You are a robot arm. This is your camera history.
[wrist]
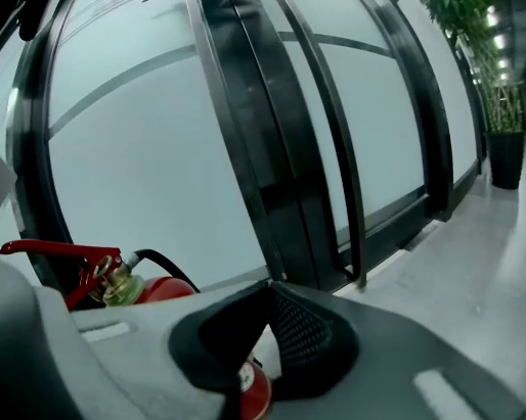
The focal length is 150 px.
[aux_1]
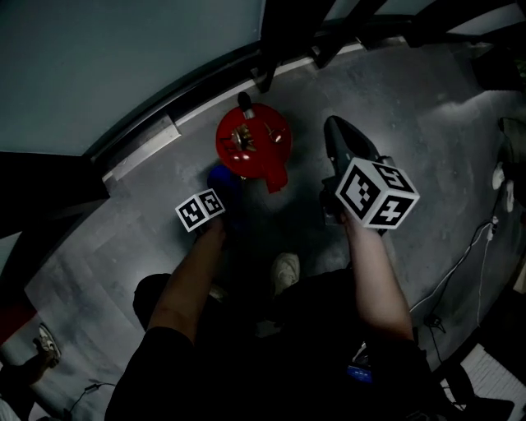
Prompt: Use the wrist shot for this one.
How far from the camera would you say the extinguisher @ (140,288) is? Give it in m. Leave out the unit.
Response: 0.119

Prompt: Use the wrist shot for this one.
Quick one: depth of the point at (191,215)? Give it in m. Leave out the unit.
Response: 0.366

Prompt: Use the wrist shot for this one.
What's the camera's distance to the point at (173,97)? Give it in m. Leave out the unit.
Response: 0.301

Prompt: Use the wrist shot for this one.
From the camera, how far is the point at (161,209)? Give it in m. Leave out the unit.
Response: 0.348

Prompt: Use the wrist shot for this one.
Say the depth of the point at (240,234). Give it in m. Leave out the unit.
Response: 0.399

